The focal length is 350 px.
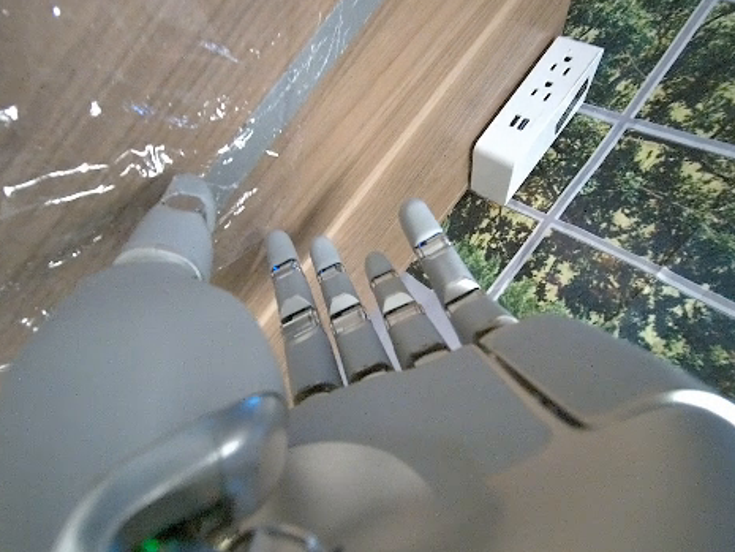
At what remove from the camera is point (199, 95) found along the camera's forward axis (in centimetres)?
12.8

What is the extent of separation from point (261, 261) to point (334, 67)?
103 millimetres

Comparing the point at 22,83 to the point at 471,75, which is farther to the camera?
the point at 471,75

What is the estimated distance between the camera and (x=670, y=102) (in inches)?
15.78

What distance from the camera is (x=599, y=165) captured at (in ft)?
1.328

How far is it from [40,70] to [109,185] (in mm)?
36

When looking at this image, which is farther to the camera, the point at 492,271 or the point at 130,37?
the point at 492,271

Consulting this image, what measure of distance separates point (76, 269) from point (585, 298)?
39.5 cm

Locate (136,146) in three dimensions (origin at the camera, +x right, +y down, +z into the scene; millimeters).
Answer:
(-83, -43, 118)

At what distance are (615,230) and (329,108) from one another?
32.4cm

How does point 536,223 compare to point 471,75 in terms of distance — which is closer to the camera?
point 471,75

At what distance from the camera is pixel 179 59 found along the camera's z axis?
116 millimetres

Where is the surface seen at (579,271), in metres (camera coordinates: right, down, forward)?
(0.202, -0.004, 0.370)

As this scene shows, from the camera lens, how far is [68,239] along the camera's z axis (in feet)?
0.376

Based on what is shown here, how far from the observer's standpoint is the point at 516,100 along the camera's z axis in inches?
14.23

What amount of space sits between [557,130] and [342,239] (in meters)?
0.274

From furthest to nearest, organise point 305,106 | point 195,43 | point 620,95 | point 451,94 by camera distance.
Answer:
point 620,95 > point 451,94 > point 305,106 > point 195,43

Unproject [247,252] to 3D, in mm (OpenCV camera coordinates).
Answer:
(-68, -12, 191)

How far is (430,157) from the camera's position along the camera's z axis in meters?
0.310

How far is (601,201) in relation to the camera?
15.33 inches

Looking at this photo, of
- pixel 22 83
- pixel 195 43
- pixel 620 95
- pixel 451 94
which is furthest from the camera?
pixel 620 95

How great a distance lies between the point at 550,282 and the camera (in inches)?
14.70

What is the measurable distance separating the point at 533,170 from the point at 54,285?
0.442m
